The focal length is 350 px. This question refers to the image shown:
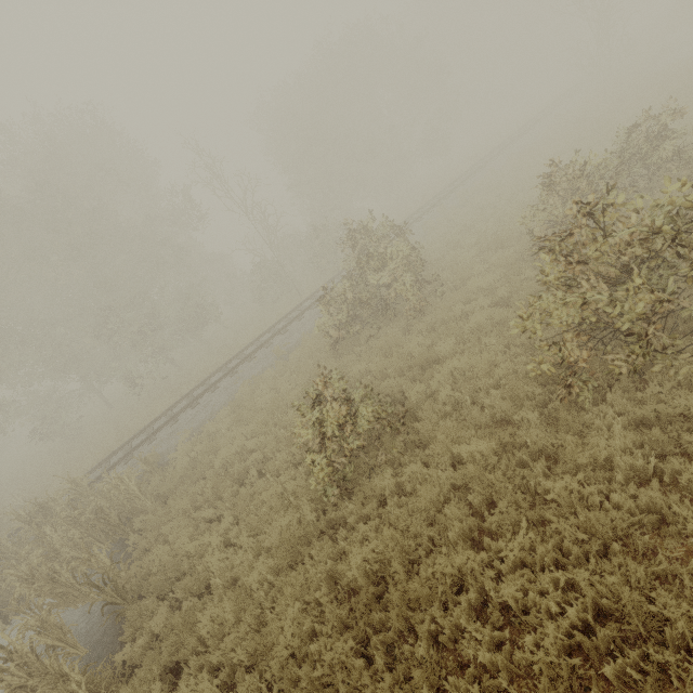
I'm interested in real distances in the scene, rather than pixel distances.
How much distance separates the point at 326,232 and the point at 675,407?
20084mm

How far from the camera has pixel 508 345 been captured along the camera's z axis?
8.08 m

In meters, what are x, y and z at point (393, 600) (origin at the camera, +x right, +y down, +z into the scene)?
(0.60, 3.21, 4.39)

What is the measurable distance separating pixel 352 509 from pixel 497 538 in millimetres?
2537

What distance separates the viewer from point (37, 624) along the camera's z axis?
7.91 meters

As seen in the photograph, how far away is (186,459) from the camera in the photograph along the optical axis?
11281 millimetres

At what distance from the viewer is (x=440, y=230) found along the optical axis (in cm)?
1802

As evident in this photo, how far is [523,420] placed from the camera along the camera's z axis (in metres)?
6.24

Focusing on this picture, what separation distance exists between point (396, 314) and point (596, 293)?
25.0 feet

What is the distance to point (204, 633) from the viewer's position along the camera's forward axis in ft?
18.1

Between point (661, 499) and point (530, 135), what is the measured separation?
97.4 feet

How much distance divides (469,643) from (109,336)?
21.0m

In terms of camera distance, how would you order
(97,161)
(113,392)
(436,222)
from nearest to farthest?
(436,222), (97,161), (113,392)

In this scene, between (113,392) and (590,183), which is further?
(113,392)

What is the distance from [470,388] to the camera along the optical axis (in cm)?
749

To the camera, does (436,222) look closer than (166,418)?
No

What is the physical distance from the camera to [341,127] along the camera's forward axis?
1207 inches

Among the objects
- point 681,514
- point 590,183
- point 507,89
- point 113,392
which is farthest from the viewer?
point 507,89

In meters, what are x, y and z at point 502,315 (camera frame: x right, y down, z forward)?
(3.82, -0.75, 8.45)

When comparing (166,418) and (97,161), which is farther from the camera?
(97,161)

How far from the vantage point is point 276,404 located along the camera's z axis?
11.0m

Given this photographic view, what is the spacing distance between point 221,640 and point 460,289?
10.7 meters

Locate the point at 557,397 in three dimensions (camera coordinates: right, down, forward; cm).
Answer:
(347, 85, 571)
